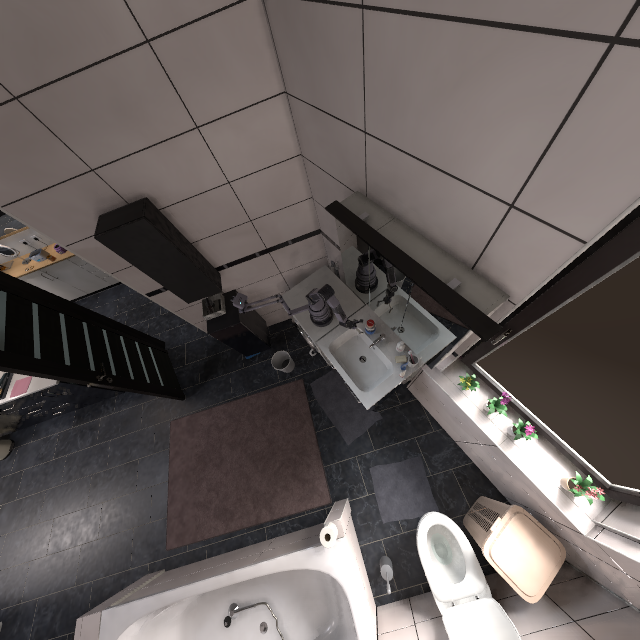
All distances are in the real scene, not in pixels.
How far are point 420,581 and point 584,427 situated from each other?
1.909 metres

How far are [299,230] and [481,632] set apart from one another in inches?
108.98

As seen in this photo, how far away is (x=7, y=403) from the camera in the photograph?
243.5 cm

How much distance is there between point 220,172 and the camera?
140.4cm

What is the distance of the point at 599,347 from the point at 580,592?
6.552 feet

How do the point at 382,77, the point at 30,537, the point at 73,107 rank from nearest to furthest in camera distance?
the point at 382,77 → the point at 73,107 → the point at 30,537

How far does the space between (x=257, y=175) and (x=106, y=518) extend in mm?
3720

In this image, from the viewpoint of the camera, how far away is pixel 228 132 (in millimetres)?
1252

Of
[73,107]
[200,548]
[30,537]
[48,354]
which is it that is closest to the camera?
[73,107]

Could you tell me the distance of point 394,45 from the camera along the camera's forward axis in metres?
0.625

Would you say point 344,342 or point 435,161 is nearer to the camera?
point 435,161

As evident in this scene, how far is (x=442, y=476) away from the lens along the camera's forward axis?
2105 mm

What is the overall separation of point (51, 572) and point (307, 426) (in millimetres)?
2981

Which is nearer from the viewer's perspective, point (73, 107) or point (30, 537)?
point (73, 107)

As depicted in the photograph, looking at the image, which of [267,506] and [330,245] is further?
[267,506]

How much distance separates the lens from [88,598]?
2.236 meters

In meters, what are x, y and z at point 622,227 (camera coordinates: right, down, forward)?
(0.808, -0.247, 0.626)

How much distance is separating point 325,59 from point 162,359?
10.948ft

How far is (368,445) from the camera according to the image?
231.9 centimetres

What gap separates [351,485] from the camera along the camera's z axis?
2208 mm

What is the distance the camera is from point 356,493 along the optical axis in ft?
7.136

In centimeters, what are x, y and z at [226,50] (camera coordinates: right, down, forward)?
(-40.3, -116.2, 101.0)

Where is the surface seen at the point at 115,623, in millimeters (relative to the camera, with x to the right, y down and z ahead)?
(-1439, 2135, 1648)
